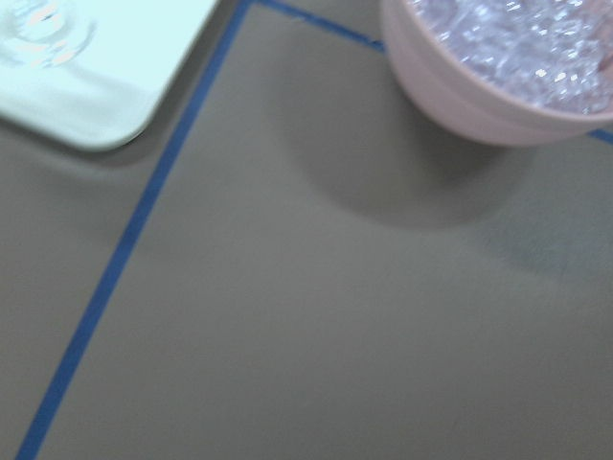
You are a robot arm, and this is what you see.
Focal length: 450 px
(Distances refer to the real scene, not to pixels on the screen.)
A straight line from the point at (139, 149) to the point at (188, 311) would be 0.111 m long.
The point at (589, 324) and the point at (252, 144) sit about 0.261 m from each other.
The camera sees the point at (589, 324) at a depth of 0.304 m.
